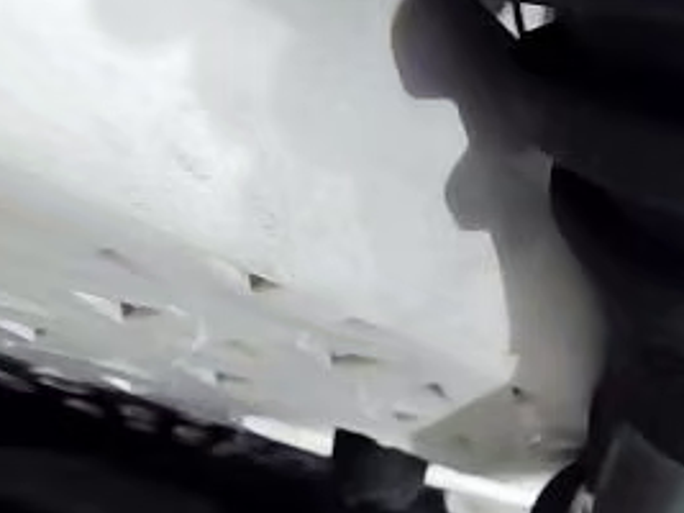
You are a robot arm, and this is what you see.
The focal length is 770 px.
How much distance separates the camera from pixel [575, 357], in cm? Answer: 9 cm
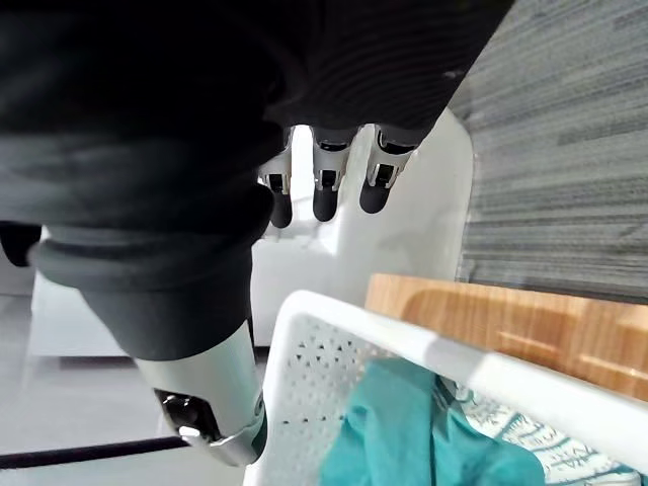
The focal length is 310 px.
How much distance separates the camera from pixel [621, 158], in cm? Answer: 49 cm
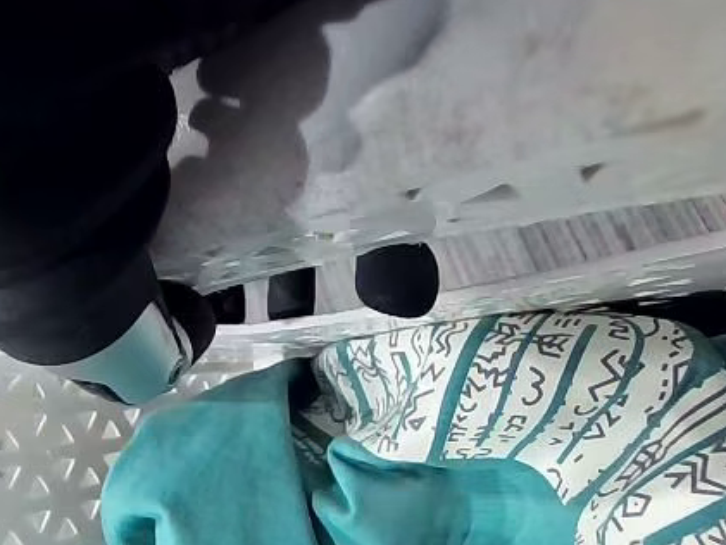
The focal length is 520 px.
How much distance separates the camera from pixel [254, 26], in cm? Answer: 5 cm
